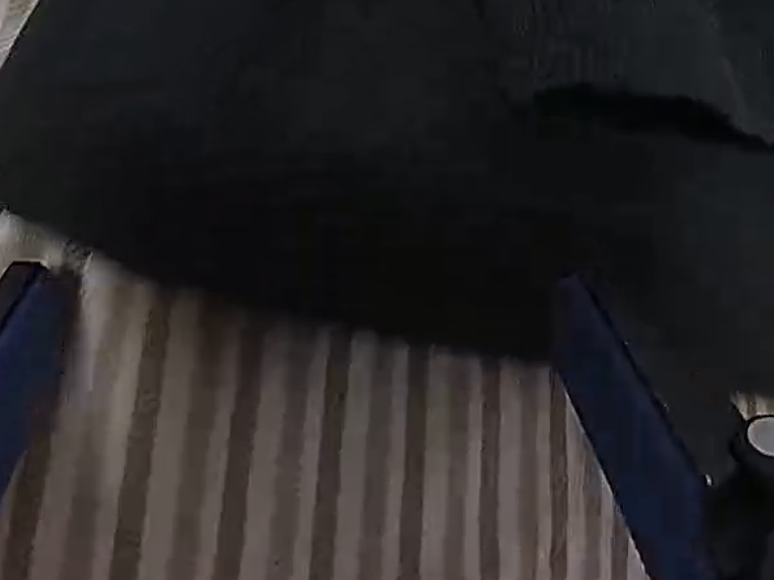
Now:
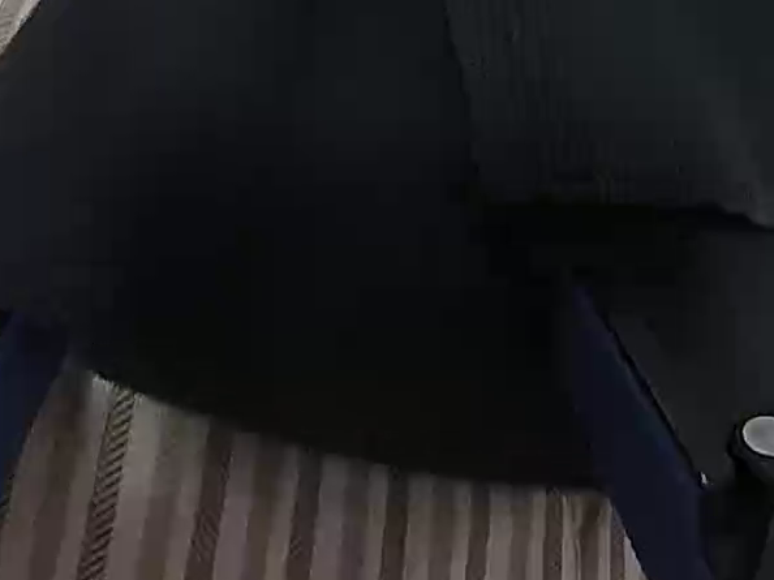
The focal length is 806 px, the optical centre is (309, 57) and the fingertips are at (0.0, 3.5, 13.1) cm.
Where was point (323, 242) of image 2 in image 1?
[349, 135]
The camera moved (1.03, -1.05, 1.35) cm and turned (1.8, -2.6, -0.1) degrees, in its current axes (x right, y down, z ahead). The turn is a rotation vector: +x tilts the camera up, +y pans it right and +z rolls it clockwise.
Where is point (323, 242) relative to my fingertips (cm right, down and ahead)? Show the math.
In image 1: (349, 135)
Lens distortion: small
Corrected for the turn = (349, 135) rotated by (-1.8, 2.6, 0.1) degrees = (386, 161)
Shift in y = 161 - 242 = -81 px
Pixels from centre = 161 - 57 = 104 px
Depth = (focal length * move down - pixels from centre * move ahead) / shift = (806 * (-1.05) - 104 * 1.35) / (-81) = (-846.3 - 140.4) / (-81) = -986.7 / (-81) = 12.2 cm
Right of the camera = (x - centre x) * depth / focal length = (323 - 309) * 12.2 / 806 = 0.2 cm
Down from the camera = (y - centre y) * depth / focal length = (242 - 57) * 12.2 / 806 = 2.8 cm
From the fingertips = (right, down, depth) - fingertips = (0.2, 2.8, 12.2) - (0.0, 3.5, 13.1) = (0.2, -0.7, -0.9) cm
Is that point where the fingertips would close? yes
